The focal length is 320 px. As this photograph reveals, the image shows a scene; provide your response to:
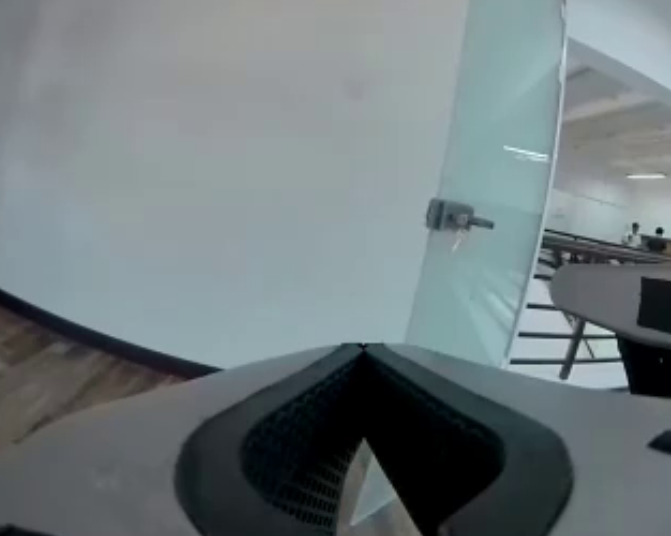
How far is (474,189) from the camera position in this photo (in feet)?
2.618

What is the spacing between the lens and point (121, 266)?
1395 mm

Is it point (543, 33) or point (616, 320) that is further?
point (543, 33)

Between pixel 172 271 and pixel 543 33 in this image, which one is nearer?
pixel 543 33

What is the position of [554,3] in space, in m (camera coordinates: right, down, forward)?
(0.993, -1.131, 0.942)

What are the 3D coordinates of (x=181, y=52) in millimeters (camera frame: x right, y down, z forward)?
(-696, -896, 1129)

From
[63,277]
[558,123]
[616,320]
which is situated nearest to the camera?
[616,320]

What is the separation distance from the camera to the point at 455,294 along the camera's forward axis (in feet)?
2.920

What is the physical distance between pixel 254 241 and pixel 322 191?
1.184 ft

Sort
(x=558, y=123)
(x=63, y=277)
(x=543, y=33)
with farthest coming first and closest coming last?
1. (x=63, y=277)
2. (x=558, y=123)
3. (x=543, y=33)

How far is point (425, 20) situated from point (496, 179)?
2.792 feet

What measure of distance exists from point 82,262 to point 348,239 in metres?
1.286

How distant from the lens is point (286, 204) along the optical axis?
1.328 m

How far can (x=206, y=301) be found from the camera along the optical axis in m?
1.443

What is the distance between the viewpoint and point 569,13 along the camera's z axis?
1.128 meters

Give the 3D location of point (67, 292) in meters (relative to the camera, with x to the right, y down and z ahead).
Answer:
(-1.347, 0.191, 1.431)

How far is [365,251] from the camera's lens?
4.568ft

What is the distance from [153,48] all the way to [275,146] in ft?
2.431

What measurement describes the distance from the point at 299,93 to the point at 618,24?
1954mm

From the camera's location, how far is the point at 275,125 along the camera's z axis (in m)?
1.233

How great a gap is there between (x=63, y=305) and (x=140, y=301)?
488 mm

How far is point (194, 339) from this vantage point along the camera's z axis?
1.496 meters
